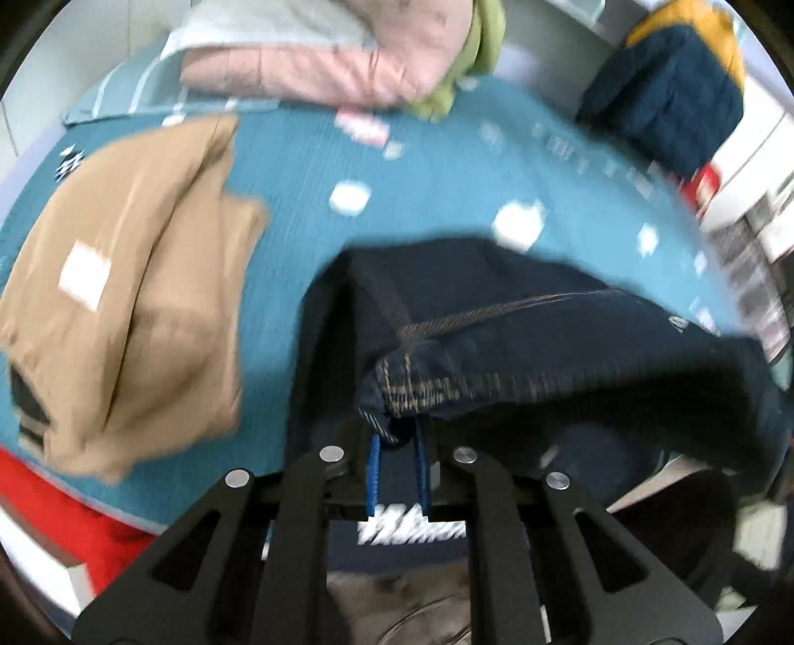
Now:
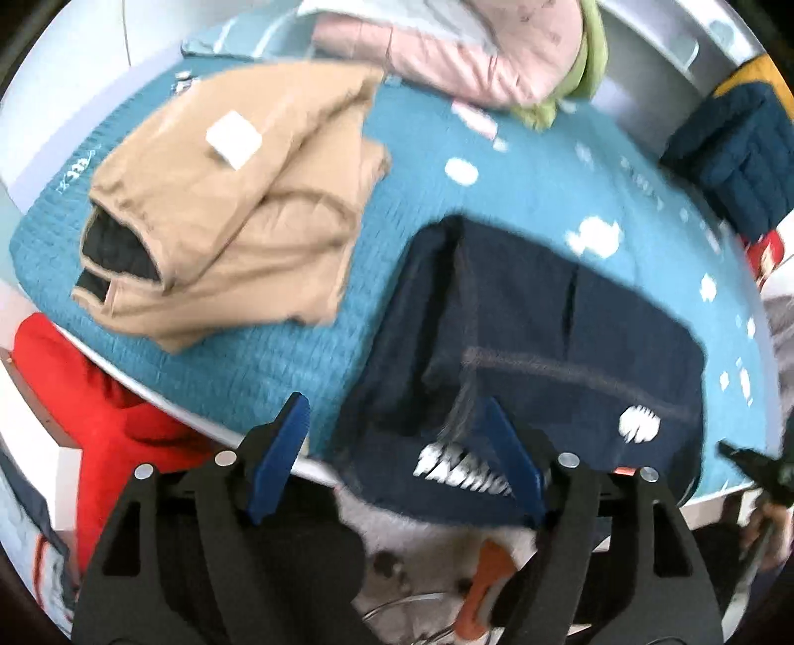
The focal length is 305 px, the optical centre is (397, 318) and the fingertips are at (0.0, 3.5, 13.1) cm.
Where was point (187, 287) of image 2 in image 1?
[100, 430]
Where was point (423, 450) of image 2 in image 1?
[361, 523]
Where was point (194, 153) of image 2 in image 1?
[58, 297]
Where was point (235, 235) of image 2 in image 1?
[120, 372]
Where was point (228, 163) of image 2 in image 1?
[87, 303]
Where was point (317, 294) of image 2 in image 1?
[213, 408]
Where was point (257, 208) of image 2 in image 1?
[128, 338]
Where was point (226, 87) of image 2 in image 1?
[84, 189]
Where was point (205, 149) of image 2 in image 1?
[64, 293]
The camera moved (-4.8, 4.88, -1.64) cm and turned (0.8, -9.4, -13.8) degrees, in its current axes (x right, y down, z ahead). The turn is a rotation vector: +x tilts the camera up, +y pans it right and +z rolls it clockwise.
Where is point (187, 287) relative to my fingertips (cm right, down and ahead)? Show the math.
Same point in image 1: (100, 430)
Lens distortion: too large to triangulate
Estimated depth ≈ 15.7 cm
Right of the camera ≈ -13.2 cm
Down from the camera ≈ -2.0 cm
From the fingertips = (right, down, depth) − fingertips = (-13.2, -2.0, 15.7) − (0.0, 3.5, 13.1) = (-13.2, -5.5, 2.6) cm
Is that point where the fingertips would close? no
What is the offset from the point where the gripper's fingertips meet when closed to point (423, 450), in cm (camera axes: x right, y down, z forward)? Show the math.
Same point in image 1: (361, 523)
Lens distortion: too large to triangulate
Estimated depth ≈ 20.4 cm
Right of the camera ≈ 1.9 cm
Down from the camera ≈ 9.5 cm
From the fingertips = (right, down, depth) − fingertips = (1.9, 9.5, 20.4) − (0.0, 3.5, 13.1) = (1.9, 6.0, 7.3) cm
Is that point where the fingertips would close? no
